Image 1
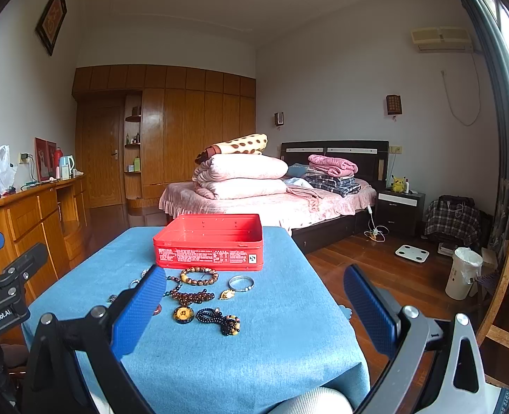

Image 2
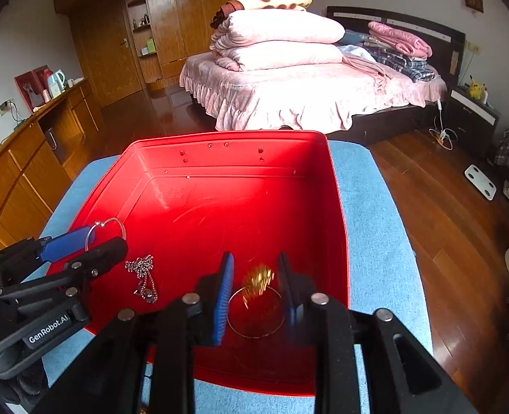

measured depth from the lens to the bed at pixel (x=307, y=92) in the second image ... 78.4 cm
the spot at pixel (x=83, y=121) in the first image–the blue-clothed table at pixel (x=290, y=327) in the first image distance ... 449.5 cm
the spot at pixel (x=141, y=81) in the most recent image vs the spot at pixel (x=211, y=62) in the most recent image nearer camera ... the spot at pixel (x=211, y=62) in the most recent image
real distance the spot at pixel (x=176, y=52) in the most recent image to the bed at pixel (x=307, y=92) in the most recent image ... 273.1 cm
